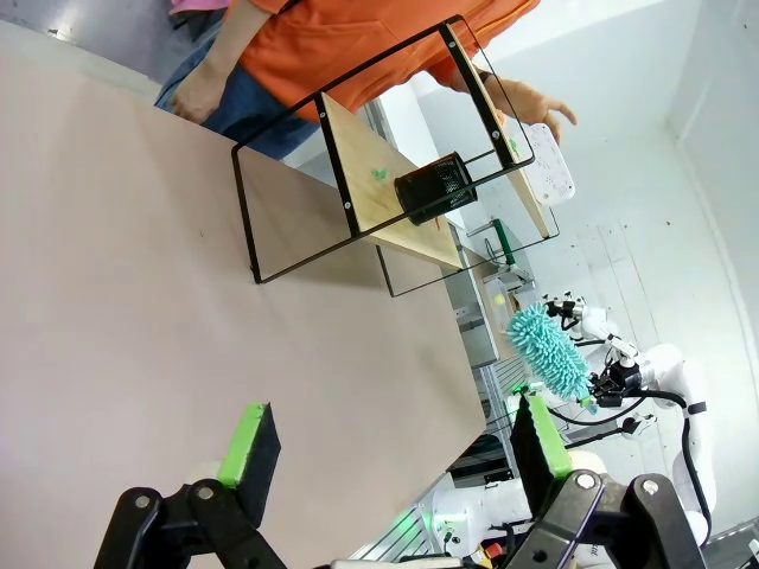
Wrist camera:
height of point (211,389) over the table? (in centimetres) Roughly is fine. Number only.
0

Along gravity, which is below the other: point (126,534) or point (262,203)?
point (262,203)

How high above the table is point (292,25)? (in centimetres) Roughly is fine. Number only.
14

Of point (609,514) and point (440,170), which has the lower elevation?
point (440,170)

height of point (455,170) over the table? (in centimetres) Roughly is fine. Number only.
25

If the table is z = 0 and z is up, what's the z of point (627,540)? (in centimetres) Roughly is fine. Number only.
35

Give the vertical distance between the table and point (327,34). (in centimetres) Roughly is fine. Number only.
18

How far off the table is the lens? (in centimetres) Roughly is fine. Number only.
35

